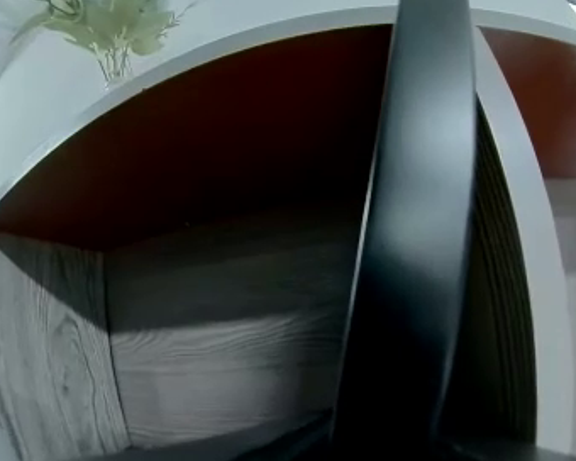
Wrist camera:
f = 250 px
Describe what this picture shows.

A wide-angle view into an empty, shadowy compartment with grey wood-grain panels and a reddish-brown underside at the top, with a long, glossy dark piece crossing in front and a leafy plant on the white surface above.

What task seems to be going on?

Possibly reaching into a shelf compartment

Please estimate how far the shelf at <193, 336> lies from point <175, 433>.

~10.0 centimeters

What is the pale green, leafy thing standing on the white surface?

A plant in a clear vase

